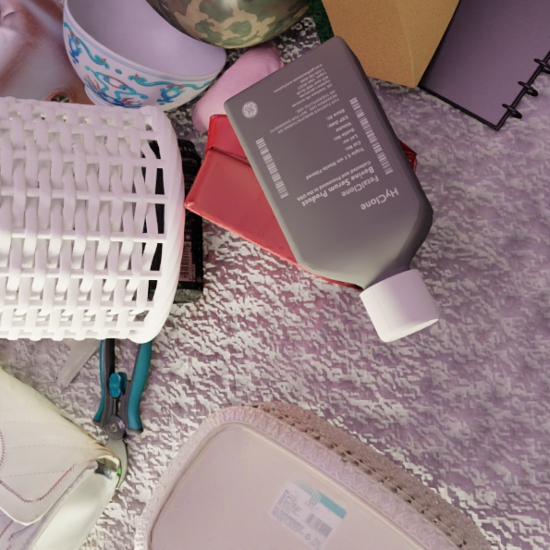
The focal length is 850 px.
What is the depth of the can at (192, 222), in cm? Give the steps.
Opposite edges: (179, 138), (179, 303)
Physical size ≈ 14.1 cm
Size in pixels = 303 − 138 = 165 px
Depth = focal length × physical size ÷ size in pixels = 850 × 14.1 ÷ 165 = 72.6 cm
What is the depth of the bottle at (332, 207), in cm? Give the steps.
Opposite edges: (282, 67), (415, 332)
Physical size ≈ 17.8 cm
Size in pixels = √((415 − 282)² + (332 − 67)²) = 297 px
Depth = focal length × physical size ÷ size in pixels = 850 × 17.8 ÷ 297 = 50.9 cm
